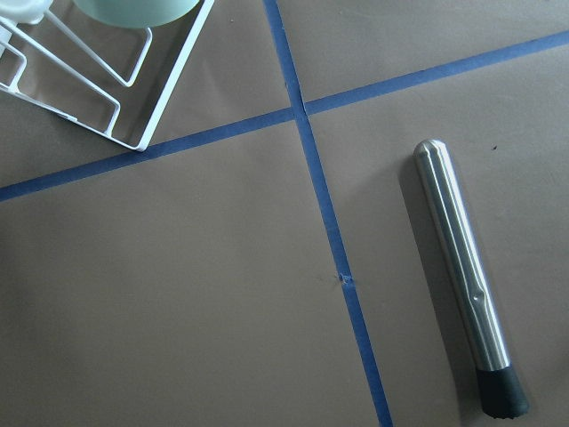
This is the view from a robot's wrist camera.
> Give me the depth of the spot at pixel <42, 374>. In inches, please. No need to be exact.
12
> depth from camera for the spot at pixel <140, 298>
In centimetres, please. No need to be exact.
31
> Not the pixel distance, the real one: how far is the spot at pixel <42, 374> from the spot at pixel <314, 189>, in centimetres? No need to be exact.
25
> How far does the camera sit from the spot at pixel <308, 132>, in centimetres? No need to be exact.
31
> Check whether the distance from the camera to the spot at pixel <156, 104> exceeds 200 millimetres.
yes
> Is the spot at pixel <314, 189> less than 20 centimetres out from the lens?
no
